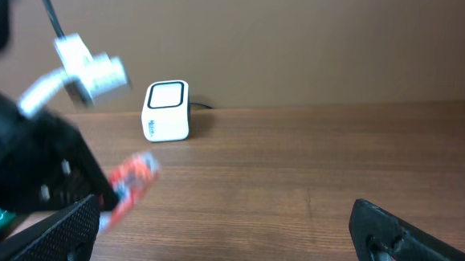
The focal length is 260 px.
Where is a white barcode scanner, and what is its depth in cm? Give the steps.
Location: (165, 112)
Endpoints: (142, 111), (189, 111)
Apparent span = 189 - 142 = 47 px
Actual span ~ 9.3 cm
Distance from the camera = focal length * actual span / apparent span = 260 * 9.3 / 47 = 51.4 cm
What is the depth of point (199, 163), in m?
0.444
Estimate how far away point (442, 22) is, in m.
0.513
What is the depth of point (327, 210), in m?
0.331
